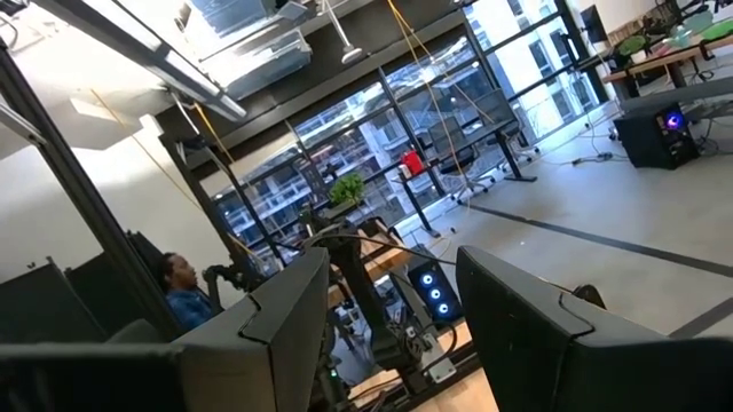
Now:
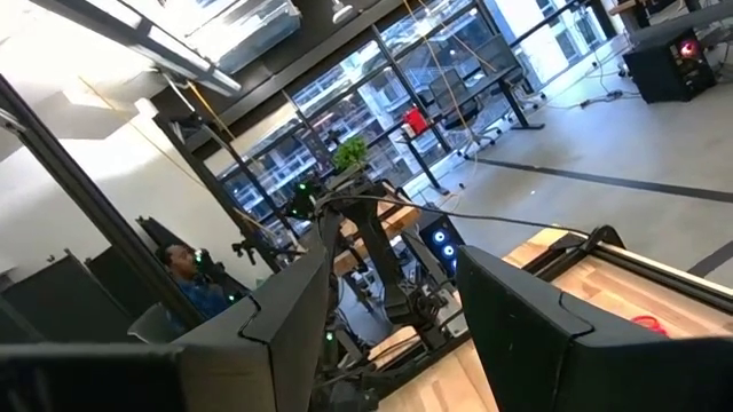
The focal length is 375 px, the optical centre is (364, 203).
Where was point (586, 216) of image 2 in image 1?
[572, 273]
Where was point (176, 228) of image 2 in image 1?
[163, 245]
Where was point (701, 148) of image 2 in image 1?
[684, 215]
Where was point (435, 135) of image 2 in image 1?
[431, 178]
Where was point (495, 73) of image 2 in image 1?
[492, 125]
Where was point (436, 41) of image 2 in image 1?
[439, 88]
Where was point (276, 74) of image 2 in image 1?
[281, 105]
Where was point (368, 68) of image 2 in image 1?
[370, 106]
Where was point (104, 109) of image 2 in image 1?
[110, 121]
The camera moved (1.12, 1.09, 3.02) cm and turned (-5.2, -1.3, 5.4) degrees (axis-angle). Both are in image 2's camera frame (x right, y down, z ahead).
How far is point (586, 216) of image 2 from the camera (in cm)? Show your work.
In image 1: (572, 273)
Lens distortion: small
Without the rotation = (572, 273) rotated by (5.2, 1.3, -5.4) degrees = (585, 219)
Parallax in y = 219 - 216 = 3 px, too small to triangulate
Depth ≈ 243.3 cm
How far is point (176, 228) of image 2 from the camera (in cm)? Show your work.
In image 1: (163, 245)
Lens distortion: small
Without the rotation = (163, 245) rotated by (5.2, 1.3, -5.4) degrees = (179, 228)
Parallax in x = 179 - 176 = 3 px, too small to triangulate
Depth ≈ 367.4 cm
